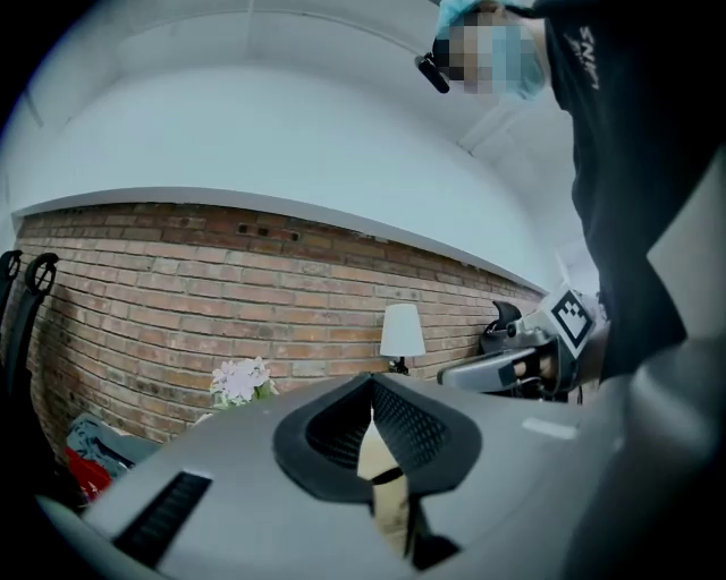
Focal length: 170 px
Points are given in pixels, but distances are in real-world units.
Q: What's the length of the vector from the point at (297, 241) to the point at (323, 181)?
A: about 9.5 in
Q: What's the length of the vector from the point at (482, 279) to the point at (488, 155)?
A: about 62.4 in
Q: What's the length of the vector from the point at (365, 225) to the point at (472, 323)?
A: about 32.9 in
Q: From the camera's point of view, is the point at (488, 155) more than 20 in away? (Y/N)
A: Y
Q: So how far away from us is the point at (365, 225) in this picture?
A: about 24.9 in
